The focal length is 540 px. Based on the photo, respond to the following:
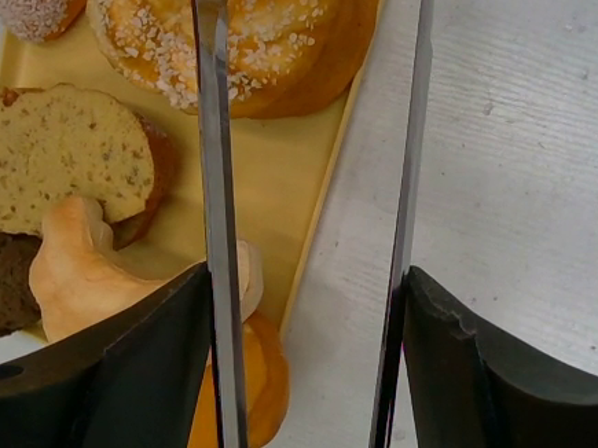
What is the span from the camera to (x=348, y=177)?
0.293 meters

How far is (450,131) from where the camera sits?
0.895ft

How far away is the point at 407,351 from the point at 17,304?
260mm

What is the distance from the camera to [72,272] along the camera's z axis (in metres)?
0.256

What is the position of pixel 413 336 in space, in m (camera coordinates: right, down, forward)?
(0.028, 0.027, 0.130)

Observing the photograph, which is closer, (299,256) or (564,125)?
(564,125)

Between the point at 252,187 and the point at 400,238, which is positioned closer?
the point at 400,238

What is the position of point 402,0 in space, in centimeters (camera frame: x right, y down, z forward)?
(5.3, -11.5, 27.1)

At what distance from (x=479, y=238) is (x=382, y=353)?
3.18 inches

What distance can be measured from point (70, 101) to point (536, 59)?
23.6 centimetres

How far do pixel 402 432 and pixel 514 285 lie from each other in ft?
0.347

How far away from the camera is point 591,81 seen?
249mm

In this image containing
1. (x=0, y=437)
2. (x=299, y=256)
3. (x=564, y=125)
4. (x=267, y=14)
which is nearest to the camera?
(x=0, y=437)

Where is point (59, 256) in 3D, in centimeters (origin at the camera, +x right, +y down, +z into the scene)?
(-11.2, 1.5, 26.0)

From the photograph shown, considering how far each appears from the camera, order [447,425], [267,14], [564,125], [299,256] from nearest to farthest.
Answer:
[447,425]
[267,14]
[564,125]
[299,256]

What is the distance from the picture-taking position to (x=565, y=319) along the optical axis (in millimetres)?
267

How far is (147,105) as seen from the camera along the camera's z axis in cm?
32.2

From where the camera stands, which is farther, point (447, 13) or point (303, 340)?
point (303, 340)

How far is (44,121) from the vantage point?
289 millimetres

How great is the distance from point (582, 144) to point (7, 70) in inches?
13.21

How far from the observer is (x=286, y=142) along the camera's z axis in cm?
29.9

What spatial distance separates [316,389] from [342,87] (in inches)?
6.78

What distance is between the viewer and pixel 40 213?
298 mm
